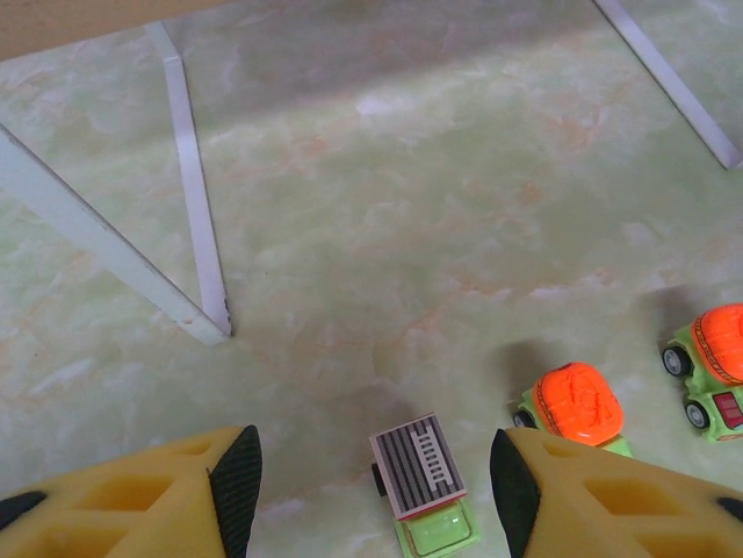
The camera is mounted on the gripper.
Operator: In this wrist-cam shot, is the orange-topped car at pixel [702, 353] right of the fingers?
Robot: yes
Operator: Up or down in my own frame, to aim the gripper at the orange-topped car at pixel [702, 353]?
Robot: down
